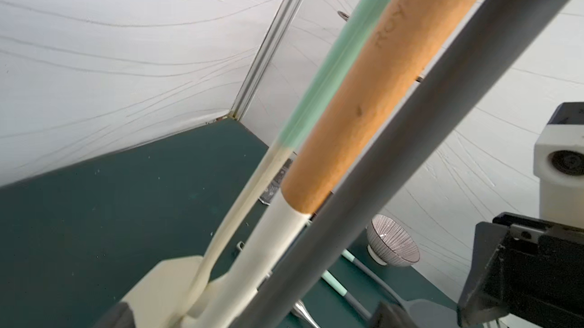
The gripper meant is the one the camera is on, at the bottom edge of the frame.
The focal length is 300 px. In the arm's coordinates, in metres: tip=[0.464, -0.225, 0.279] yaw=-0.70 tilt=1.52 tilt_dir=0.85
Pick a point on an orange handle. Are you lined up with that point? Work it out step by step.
Orange handle: at (390, 49)
Where the gripper would land if it went straight down: below the picture
Error right in the picture: about 0.005 m
Error up in the picture: about 0.032 m
Picture right, in the arm's axes = (cos(yaw), sin(yaw)) = (cos(-0.70), sin(-0.70)) = (0.765, -0.644)
Picture up, in the arm's axes = (-sin(yaw), cos(yaw)) = (0.644, 0.765)
Move = error right * picture right + error up * picture up = 0.005 * (0.765, -0.644) + 0.032 * (0.644, 0.765) = (0.024, 0.021) m
Target = tip + move = (0.464, -0.225) + (0.024, 0.021) = (0.488, -0.204) m
Length of the move = sqrt(0.024^2 + 0.021^2) = 0.032 m
Lined up (within 0.02 m)? 0.032 >= 0.02, so no
